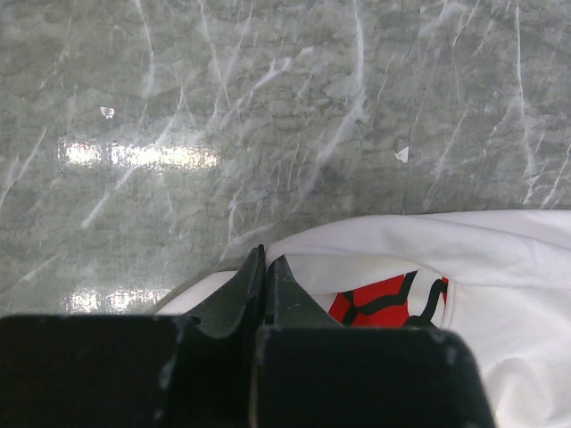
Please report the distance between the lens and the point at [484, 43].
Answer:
221 millimetres
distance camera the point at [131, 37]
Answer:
191 millimetres
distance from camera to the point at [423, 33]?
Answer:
214 millimetres
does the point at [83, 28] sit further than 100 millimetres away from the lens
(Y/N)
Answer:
Y
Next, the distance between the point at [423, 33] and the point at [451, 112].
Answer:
52 millimetres
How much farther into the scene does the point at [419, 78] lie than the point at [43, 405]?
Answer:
188 millimetres
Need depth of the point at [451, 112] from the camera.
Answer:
222 millimetres
